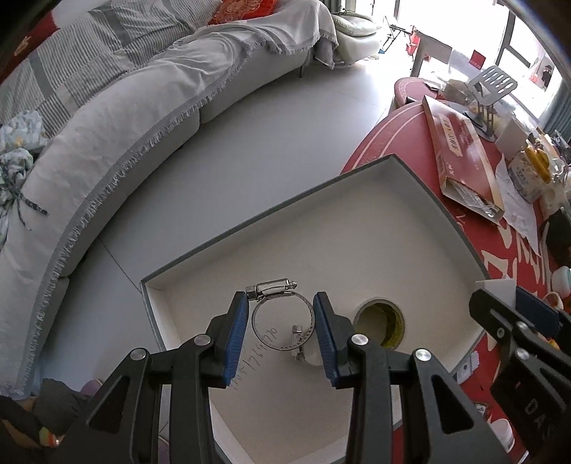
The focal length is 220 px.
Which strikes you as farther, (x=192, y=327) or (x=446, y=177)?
(x=446, y=177)

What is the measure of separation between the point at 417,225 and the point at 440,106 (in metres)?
0.331

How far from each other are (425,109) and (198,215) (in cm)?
74.4

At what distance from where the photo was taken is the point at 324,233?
0.667ft

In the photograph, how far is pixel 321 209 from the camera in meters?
0.214

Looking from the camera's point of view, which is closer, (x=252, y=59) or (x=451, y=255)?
(x=451, y=255)

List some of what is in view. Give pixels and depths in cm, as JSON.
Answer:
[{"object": "smaller hose clamp", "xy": [297, 344], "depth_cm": 15.2}, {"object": "metal hose clamp", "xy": [276, 288], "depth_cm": 12.8}, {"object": "shallow grey-rimmed white box", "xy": [440, 209], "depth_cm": 17.9}, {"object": "sofa", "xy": [106, 142], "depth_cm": 40.9}, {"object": "tape roll", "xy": [380, 323], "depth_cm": 15.9}]

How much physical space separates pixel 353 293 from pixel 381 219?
84 mm

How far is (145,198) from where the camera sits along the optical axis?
2.566ft

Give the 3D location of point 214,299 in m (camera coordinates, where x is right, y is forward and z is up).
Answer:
(-0.057, 0.181, -0.049)

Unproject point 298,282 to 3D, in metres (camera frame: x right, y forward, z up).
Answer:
(0.016, 0.185, -0.033)

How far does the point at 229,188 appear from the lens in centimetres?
78.7

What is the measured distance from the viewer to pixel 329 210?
213 millimetres

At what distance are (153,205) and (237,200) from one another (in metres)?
0.353

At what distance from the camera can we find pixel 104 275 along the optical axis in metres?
0.651

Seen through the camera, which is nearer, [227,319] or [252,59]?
[227,319]

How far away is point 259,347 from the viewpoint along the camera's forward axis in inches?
6.43

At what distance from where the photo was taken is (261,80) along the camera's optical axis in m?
0.815
